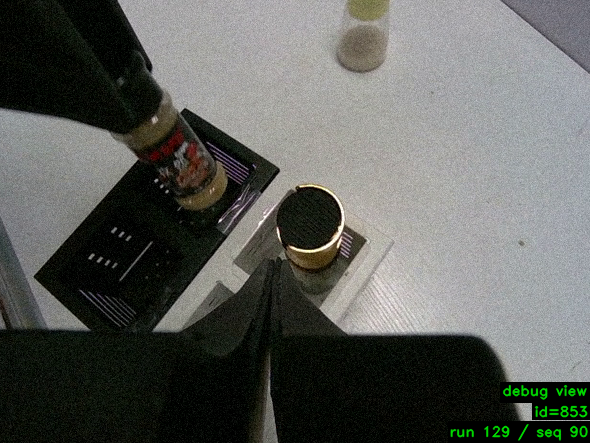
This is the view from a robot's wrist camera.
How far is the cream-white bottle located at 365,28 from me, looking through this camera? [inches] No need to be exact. 17
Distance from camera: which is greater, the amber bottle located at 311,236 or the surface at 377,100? surface at 377,100
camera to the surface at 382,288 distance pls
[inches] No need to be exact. 16
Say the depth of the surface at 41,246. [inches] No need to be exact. 17
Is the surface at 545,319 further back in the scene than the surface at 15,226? nope
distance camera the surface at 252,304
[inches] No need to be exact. 4
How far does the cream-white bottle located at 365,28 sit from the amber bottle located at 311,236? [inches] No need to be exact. 12
